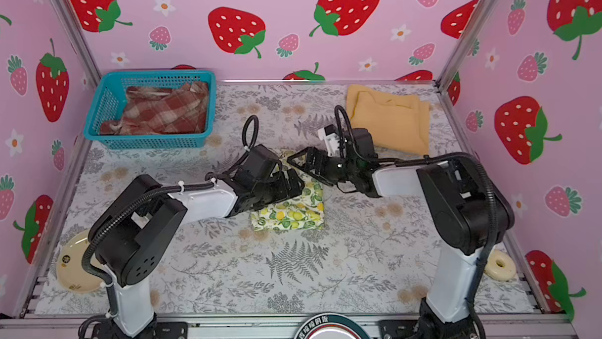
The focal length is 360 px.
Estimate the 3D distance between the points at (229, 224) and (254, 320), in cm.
22.6
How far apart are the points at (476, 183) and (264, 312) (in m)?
0.517
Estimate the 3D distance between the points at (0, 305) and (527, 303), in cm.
116.4
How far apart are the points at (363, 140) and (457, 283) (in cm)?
32.3
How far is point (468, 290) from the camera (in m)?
0.601
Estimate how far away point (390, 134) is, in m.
1.091
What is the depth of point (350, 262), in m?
0.865
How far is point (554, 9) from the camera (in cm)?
81.9
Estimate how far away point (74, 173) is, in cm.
106.5
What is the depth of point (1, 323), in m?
0.784
